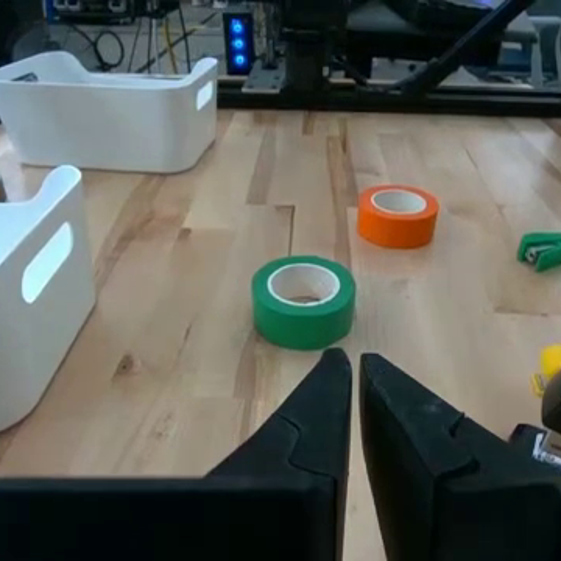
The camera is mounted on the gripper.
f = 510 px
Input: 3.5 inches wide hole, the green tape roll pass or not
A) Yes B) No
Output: A
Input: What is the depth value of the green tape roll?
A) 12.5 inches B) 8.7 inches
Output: A
